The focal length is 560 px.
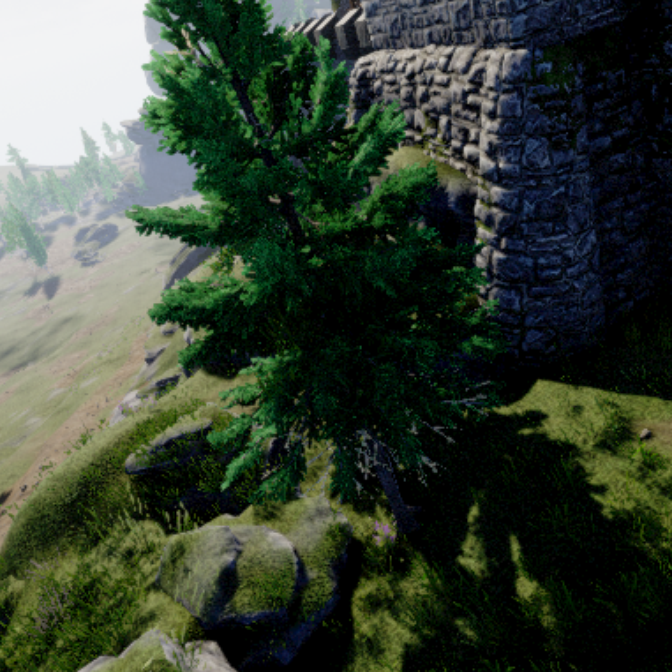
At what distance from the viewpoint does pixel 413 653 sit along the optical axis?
10668 mm

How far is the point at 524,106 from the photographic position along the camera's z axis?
13.0 metres

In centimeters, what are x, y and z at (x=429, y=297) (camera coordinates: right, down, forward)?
(145, -64, 864)

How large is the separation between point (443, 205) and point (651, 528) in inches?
376

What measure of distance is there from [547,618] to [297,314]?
6474 mm

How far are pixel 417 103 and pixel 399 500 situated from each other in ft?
40.6

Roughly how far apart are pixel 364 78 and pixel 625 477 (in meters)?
16.4

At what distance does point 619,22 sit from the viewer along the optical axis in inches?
545

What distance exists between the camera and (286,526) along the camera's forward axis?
13343 millimetres

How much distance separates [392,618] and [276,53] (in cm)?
1012

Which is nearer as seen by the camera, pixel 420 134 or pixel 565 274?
pixel 565 274

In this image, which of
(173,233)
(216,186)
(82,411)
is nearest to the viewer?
(216,186)

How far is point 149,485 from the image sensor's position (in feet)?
56.2

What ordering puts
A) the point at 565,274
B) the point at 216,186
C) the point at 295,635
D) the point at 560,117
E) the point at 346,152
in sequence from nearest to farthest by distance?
the point at 216,186 < the point at 346,152 < the point at 295,635 < the point at 560,117 < the point at 565,274

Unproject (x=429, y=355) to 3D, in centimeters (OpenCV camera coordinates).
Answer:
(128, 22, 771)

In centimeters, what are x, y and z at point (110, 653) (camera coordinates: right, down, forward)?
(-416, 577, 1170)

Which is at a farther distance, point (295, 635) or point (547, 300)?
point (547, 300)

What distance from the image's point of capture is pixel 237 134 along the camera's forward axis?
23.5 feet

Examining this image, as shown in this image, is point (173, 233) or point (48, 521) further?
point (48, 521)

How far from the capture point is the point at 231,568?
12.2 metres

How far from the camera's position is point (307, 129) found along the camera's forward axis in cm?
797

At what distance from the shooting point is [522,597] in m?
10.2

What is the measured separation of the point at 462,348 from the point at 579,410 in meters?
4.93
